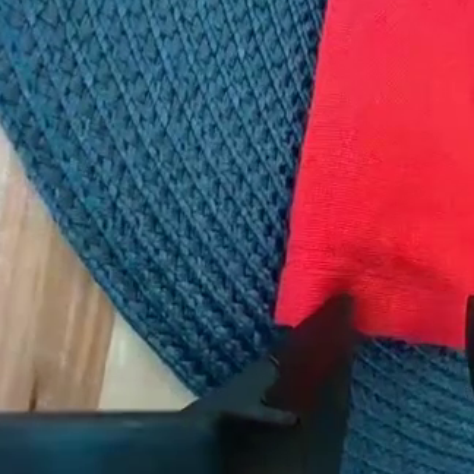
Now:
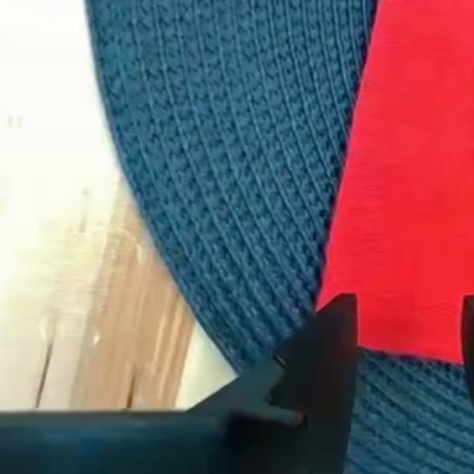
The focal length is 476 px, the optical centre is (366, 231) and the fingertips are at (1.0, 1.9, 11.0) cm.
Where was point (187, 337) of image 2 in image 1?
[109, 330]
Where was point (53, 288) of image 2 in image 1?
out of view
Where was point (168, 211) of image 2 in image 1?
[70, 171]
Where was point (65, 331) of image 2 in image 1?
out of view
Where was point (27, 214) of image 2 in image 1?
out of view
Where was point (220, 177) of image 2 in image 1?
[142, 126]
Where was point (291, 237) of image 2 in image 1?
[244, 201]
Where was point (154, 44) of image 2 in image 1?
out of view
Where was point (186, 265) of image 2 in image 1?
[100, 243]
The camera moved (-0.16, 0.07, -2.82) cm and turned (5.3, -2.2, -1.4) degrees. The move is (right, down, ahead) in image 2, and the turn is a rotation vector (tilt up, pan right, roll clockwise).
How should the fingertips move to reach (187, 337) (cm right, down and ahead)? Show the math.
Match in image 1: (109, 330)
Lens distortion: small
Without the rotation = (109, 330) rotated by (-5.3, 2.2, 1.4) degrees = (124, 368)
Disparity in x = 124 - 187 = -63 px
Pixels from centre = 124 - 366 = -242 px
Depth = (focal length * move right - pixels from centre * move ahead) / disparity = (476 * (-0.16) - (-242) * (-2.82)) / (-63) = (-76.16 - 682.44) / (-63) = -758.6 / (-63) = 12.0 cm
Right of the camera = (x - centre x) * depth / focal length = (187 - 366) * 12.0 / 476 = -4.5 cm
Down from the camera = (y - centre y) * depth / focal length = (337 - 231) * 12.0 / 476 = 2.7 cm
From the fingertips = (right, down, depth) - fingertips = (-4.5, 2.7, 12.0) - (1.0, 1.9, 11.0) = (-5.5, 0.8, 1.0) cm
Would closing now pinch that exact spot? no
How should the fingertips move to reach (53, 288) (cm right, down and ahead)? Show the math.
Match in image 1: out of view, so can't triangulate
Estimated depth ≈ 10.6 cm
Right of the camera = (x - centre x) * depth / focal length = (53 - 366) * 10.6 / 476 = -7.0 cm
Down from the camera = (y - centre y) * depth / focal length = (288 - 231) * 10.6 / 476 = 1.3 cm
From the fingertips = (right, down, depth) - fingertips = (-7.0, 1.3, 10.6) - (1.0, 1.9, 11.0) = (-8.0, -0.6, -0.4) cm
Would closing now pinch that exact spot? no
